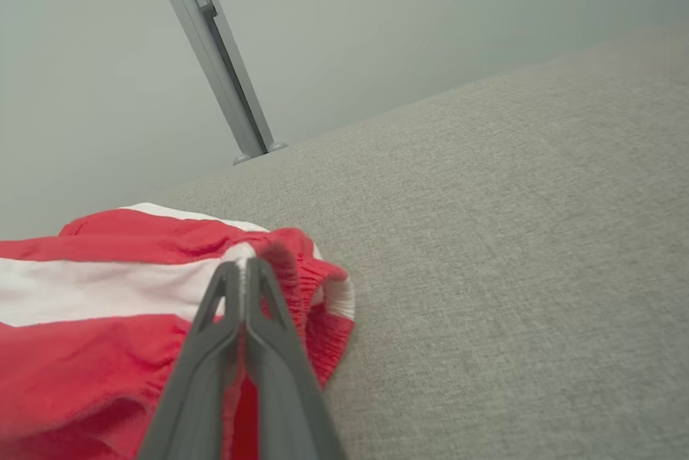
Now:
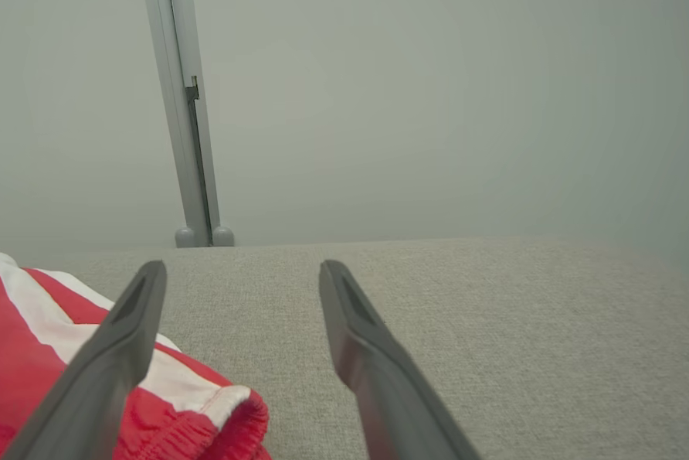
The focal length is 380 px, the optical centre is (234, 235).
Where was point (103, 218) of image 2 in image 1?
[163, 169]
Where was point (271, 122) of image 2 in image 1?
[297, 13]
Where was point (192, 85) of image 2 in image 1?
[207, 3]
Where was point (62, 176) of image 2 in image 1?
[116, 140]
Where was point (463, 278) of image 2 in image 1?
[547, 90]
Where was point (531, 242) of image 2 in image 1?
[620, 34]
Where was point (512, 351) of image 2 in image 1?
[617, 136]
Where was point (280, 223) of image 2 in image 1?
[335, 120]
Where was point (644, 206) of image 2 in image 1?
out of view
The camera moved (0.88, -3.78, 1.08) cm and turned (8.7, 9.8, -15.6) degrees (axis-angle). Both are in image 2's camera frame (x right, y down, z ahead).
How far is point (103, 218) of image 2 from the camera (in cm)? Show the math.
In image 1: (163, 169)
Lens distortion: small
Corrected for the turn = (163, 169) rotated by (-8.7, -9.8, 15.6) degrees = (109, 199)
Disparity in y = 199 - 218 = -19 px
Pixels from centre = 199 - 235 = -36 px
Depth = (focal length · move down - pixels from centre · move ahead) / disparity = (380 · (-3.78) - (-36) · 1.08) / (-19) = (-1436.4 - (-38.88)) / (-19) = -1397.52 / (-19) = 73.6 cm
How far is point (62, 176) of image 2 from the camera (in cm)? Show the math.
In image 1: (116, 140)
Lens distortion: small
Corrected for the turn = (116, 140) rotated by (-8.7, -9.8, 15.6) degrees = (70, 157)
Disparity in y = 157 - 176 = -19 px
Pixels from centre = 157 - 235 = -78 px
Depth = (focal length · move down - pixels from centre · move ahead) / disparity = (380 · (-3.78) - (-78) · 1.08) / (-19) = (-1436.4 - (-84.24)) / (-19) = -1352.16 / (-19) = 71.2 cm
